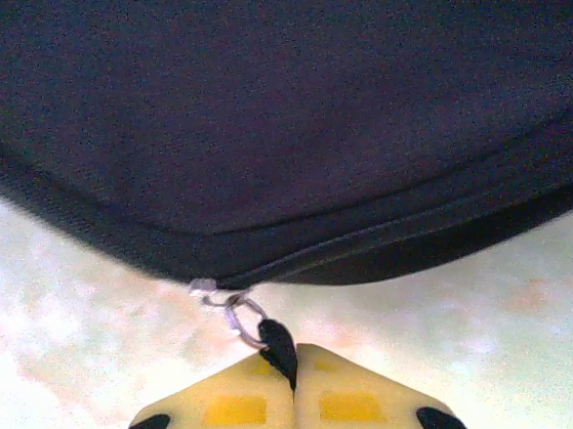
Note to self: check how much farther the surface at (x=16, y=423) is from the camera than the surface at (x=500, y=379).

about 3.5 centimetres

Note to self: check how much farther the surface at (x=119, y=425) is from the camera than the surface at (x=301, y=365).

about 7.7 centimetres

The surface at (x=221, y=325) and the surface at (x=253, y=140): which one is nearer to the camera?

the surface at (x=253, y=140)

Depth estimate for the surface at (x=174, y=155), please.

about 13.7 centimetres

